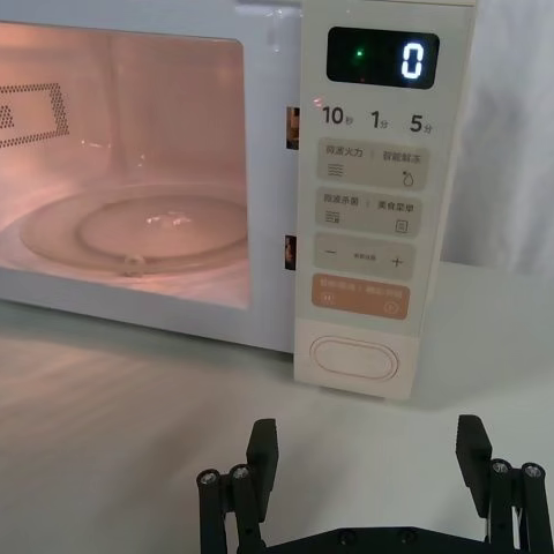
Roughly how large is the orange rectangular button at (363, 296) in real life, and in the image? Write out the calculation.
Real span: about 5.8 cm
Opposite edges: (312, 289), (408, 303)
Span in pixels = sqrt((408 - 312)^2 + (303 - 289)^2) = 97 px
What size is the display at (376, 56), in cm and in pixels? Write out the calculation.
Real span: about 5.1 cm
Opposite edges: (328, 53), (435, 61)
Span in pixels = sqrt((435 - 328)^2 + (61 - 53)^2) = 107 px
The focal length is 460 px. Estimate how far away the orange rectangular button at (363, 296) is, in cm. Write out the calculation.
Depth = focal length * real span / span in pixels = 460 * 5.8 / 97 = 27.5 cm
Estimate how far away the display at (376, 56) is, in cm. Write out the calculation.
Depth = focal length * real span / span in pixels = 460 * 5.1 / 107 = 21.9 cm
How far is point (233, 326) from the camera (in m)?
0.335
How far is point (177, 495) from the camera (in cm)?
24.4
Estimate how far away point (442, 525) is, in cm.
24.1
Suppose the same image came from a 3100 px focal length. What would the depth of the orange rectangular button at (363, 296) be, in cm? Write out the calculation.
Depth = focal length * real span / span in pixels = 3100 * 5.8 / 97 = 185.4 cm
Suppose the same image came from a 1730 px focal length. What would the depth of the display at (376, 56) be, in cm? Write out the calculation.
Depth = focal length * real span / span in pixels = 1730 * 5.1 / 107 = 82.5 cm
